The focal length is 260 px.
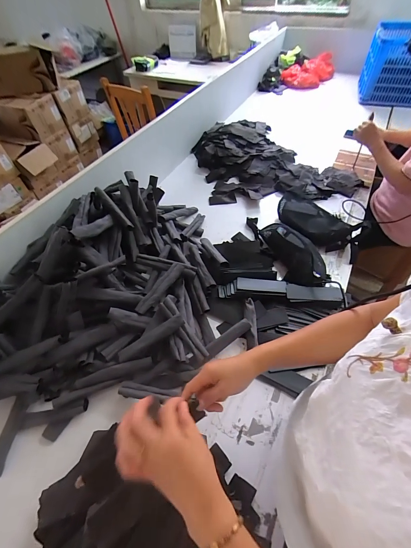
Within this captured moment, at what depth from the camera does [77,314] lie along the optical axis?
700 millimetres

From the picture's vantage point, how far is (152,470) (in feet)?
1.04

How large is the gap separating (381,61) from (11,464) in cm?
230.3

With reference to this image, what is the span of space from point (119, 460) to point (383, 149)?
133.7 centimetres

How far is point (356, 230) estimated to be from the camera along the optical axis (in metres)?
0.89

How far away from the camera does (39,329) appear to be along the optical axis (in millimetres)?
650

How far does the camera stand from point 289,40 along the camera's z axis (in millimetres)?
1898

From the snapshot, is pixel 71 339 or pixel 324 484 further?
pixel 71 339

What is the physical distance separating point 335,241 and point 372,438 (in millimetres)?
796

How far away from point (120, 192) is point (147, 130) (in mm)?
430

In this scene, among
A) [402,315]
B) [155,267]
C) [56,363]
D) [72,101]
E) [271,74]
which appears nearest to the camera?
[402,315]

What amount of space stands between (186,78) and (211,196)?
159.0 cm

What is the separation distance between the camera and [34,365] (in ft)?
2.07

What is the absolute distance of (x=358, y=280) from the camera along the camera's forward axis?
1.65 metres

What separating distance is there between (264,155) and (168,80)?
1592 mm

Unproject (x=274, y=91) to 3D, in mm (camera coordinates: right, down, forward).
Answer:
(481, -1278, 1827)

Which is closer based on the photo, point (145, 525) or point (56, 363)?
point (145, 525)

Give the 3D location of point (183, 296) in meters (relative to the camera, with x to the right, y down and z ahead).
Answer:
(-0.066, 0.066, 0.774)

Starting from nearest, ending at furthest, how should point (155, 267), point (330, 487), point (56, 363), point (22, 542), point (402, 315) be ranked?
point (330, 487) → point (402, 315) → point (22, 542) → point (56, 363) → point (155, 267)

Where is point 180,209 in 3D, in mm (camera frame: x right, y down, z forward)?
(-102, -257, 1040)

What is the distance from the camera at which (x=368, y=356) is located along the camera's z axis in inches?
10.33

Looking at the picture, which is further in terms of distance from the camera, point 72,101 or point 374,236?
point 72,101

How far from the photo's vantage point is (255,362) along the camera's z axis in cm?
43.0
